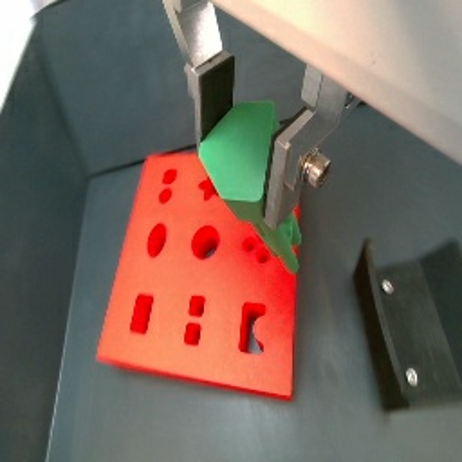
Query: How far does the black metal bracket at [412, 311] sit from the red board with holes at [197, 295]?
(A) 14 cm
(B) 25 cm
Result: B
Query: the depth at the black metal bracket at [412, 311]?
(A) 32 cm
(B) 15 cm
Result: A
